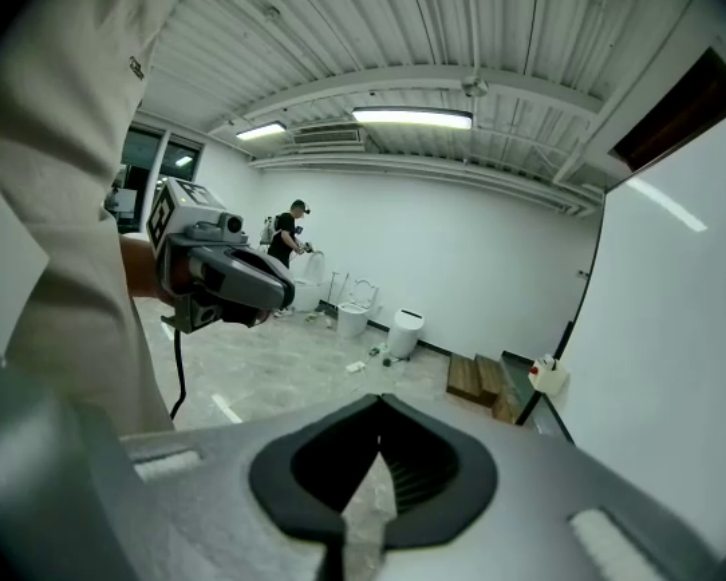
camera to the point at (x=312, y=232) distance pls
Around 144.4in.
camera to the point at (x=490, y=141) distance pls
Around 71.2in.
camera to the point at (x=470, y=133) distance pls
Around 71.4in.
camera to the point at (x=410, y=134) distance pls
Around 90.6in.
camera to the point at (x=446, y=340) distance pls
Around 108.8in.
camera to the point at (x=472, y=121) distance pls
Around 51.5in.
